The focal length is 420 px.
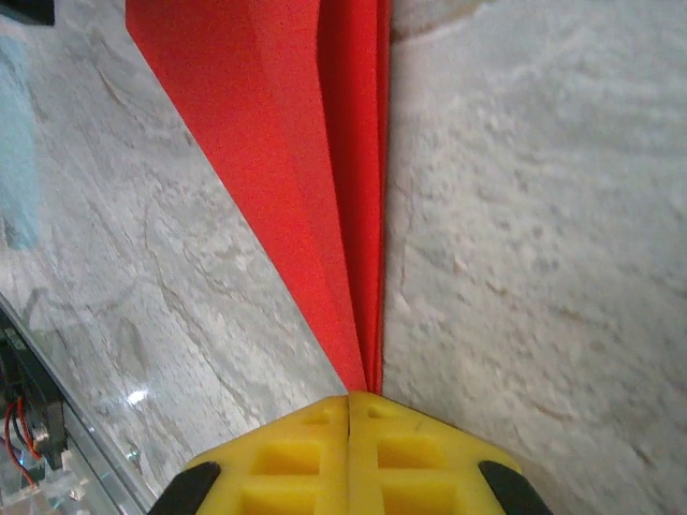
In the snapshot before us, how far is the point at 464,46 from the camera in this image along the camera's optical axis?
0.215 feet

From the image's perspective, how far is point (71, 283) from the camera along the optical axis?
0.23 m

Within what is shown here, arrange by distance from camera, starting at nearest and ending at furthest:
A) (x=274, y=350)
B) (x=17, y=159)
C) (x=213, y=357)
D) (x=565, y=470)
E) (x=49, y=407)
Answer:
(x=565, y=470)
(x=274, y=350)
(x=213, y=357)
(x=17, y=159)
(x=49, y=407)

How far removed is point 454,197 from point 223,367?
9.6cm

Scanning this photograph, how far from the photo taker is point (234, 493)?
5.8 cm

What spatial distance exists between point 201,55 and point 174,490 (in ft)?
0.34

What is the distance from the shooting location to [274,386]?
0.12 meters

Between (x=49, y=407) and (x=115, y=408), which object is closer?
(x=115, y=408)

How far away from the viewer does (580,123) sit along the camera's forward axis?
57 millimetres

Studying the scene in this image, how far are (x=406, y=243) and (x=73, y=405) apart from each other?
0.29 m

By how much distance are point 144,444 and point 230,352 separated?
0.11m

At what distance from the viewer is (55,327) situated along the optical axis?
0.896 feet

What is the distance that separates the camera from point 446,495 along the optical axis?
59 millimetres

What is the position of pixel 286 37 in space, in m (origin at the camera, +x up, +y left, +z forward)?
(0.046, 0.012, 0.087)

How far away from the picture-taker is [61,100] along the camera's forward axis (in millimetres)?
192

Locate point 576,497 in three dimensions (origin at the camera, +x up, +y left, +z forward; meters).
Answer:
(-0.038, -0.037, 0.066)

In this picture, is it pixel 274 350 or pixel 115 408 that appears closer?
pixel 274 350

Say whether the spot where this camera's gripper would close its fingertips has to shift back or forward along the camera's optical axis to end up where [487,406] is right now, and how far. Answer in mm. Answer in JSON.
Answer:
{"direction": "back", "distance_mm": 20}

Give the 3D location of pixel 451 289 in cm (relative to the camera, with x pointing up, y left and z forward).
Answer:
(-0.6, -1.9, 7.5)

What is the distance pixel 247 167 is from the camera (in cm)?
10.5

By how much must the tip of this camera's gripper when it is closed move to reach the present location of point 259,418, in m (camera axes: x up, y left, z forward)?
(-0.013, 0.027, 0.031)

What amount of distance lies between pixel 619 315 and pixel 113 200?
17.7 centimetres

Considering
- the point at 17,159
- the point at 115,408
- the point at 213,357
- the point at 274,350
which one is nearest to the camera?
the point at 274,350

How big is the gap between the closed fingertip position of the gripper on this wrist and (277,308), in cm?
3.3

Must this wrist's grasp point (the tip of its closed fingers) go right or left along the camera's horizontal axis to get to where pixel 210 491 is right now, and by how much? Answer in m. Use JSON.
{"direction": "left", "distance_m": 0.019}

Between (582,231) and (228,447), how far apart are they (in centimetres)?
6.4

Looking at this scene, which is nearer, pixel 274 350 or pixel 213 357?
pixel 274 350
